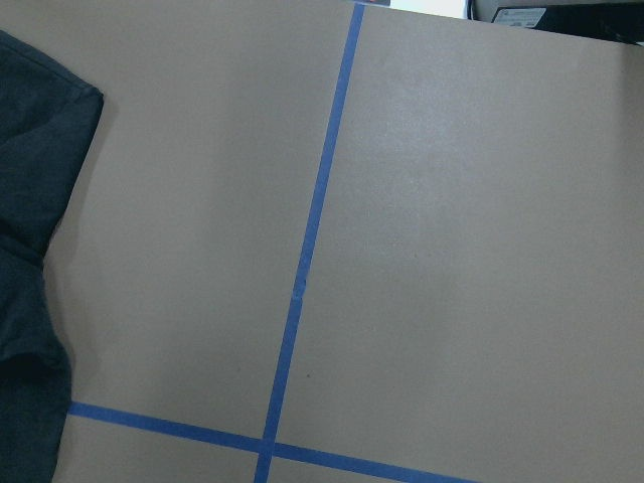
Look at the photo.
1. Point x=530, y=69 vs point x=126, y=404: is the first one farther from the camera?
a) No b) Yes
b) Yes
2. Depth of point x=55, y=52 from the viewer?
a) 435 mm b) 673 mm
a) 435 mm
3. Distance of point x=289, y=98 relative to point x=387, y=181?
a) 77 mm b) 118 mm
b) 118 mm
4. What depth would a depth sensor at the camera report for point x=387, y=181?
a) 399 mm b) 686 mm c) 232 mm
a) 399 mm
5. What is the distance between the camera and point x=289, y=98?
a) 682 mm b) 419 mm
b) 419 mm
